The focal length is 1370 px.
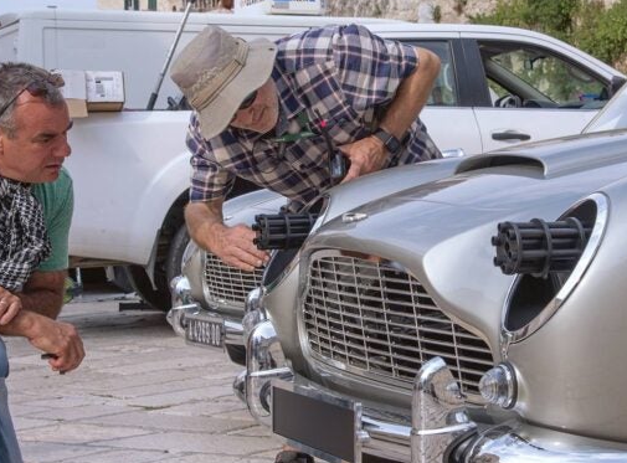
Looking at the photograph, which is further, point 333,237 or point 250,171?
point 250,171

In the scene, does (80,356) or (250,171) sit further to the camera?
(250,171)

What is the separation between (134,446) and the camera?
5.39 meters

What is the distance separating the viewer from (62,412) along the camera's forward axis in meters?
6.21

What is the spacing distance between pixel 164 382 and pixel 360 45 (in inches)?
120

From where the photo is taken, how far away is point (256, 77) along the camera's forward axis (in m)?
4.18

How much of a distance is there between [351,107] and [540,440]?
192 centimetres

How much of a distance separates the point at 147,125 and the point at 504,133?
88.0 inches

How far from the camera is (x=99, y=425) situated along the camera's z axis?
587 cm

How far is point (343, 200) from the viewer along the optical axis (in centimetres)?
399

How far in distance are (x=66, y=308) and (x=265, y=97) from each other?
6767 millimetres

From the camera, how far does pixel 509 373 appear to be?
2.80 meters

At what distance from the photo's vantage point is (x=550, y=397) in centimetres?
272

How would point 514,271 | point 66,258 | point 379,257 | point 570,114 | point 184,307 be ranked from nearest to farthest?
1. point 514,271
2. point 379,257
3. point 66,258
4. point 184,307
5. point 570,114

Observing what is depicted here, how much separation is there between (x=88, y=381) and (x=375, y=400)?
4029mm

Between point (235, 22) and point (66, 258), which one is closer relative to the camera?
point (66, 258)

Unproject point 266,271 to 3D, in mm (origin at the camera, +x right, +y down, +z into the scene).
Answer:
(-143, 120, 4166)

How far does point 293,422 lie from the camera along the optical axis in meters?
3.54

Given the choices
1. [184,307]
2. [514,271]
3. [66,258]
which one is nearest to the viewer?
[514,271]

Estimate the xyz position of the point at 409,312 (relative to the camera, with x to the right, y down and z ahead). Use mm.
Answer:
(222, 187, 3192)

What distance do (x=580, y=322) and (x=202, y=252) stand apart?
3.50 m

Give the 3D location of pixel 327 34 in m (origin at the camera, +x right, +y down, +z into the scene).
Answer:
(0.04, -0.65, 4.50)

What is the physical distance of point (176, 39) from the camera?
9068mm
